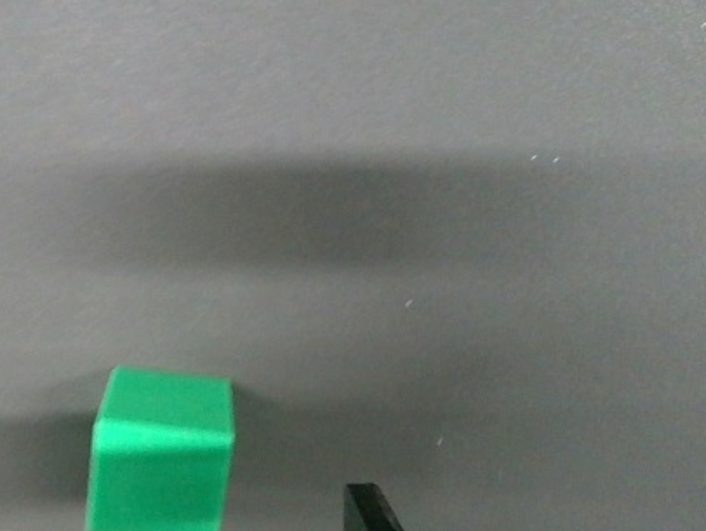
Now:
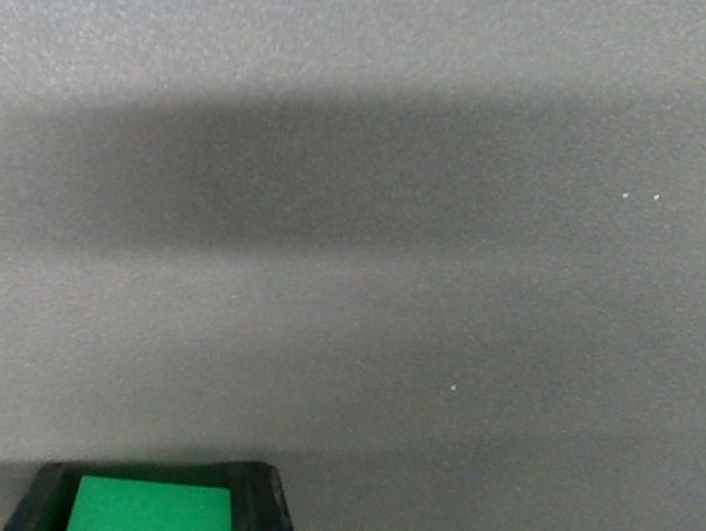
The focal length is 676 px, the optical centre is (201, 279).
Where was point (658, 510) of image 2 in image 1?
[563, 401]
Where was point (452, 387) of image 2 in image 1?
[408, 297]
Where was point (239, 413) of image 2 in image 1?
[249, 312]
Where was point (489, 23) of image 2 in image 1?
[433, 29]
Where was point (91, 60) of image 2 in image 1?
[154, 46]
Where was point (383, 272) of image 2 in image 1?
[357, 207]
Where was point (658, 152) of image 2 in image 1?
[553, 124]
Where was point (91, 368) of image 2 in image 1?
[141, 274]
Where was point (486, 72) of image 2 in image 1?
[431, 63]
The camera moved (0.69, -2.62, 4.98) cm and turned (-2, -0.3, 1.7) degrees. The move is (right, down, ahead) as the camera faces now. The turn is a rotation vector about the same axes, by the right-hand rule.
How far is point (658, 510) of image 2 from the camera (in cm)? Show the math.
In image 1: (563, 401)
Lens distortion: small
Corrected for the turn = (563, 401) rotated by (2, 0.3, -1.7) degrees = (569, 366)
Disparity in y = 366 - 510 = -144 px
Pixels from centre = 366 - 279 = 87 px
Depth = (focal length * move down - pixels from centre * move ahead) / disparity = (676 * (-2.62) - 87 * 4.98) / (-144) = (-1771.12 - 433.26) / (-144) = -2204.38 / (-144) = 15.3 cm
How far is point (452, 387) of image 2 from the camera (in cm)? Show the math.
In image 1: (408, 297)
Lens distortion: small
Corrected for the turn = (408, 297) rotated by (2, 0.3, -1.7) degrees = (412, 267)
Disparity in y = 267 - 387 = -120 px
Pixels from centre = 267 - 279 = -12 px
Depth = (focal length * move down - pixels from centre * move ahead) / disparity = (676 * (-2.62) - (-12) * 4.98) / (-120) = (-1771.12 - (-59.76)) / (-120) = -1711.36 / (-120) = 14.3 cm
